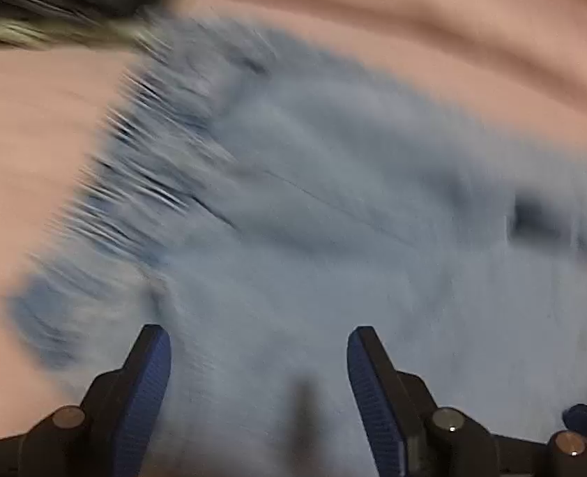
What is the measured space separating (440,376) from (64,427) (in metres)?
0.161

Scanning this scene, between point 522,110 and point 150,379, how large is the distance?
0.473 meters

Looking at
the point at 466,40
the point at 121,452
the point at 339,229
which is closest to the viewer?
the point at 121,452

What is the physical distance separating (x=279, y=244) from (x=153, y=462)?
11.4 cm

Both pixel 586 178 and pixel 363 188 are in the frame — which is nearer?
pixel 363 188

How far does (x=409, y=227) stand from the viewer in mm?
232

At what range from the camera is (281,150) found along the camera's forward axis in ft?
0.798

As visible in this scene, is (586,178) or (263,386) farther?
(586,178)

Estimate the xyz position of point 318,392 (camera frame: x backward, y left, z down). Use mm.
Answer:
(-168, -11, 63)

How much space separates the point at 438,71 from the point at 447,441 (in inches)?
17.22

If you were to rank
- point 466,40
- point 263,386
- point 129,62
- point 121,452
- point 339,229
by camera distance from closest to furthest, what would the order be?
point 121,452 < point 263,386 < point 339,229 < point 129,62 < point 466,40

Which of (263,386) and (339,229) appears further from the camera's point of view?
(339,229)

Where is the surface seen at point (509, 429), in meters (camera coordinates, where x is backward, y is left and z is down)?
(-0.173, -0.105, 0.091)

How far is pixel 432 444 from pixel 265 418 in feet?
0.320

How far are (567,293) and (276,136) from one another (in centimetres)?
20.9

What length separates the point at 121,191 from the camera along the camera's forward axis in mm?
203

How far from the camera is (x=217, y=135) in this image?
240 mm

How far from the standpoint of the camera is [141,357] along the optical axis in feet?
0.323

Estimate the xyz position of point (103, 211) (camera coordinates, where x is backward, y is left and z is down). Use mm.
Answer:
(-196, 93, -13)

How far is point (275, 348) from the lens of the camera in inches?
6.89

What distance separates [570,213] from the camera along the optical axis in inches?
10.37

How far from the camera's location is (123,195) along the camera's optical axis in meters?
0.202

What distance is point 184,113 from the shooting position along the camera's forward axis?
24.1 cm
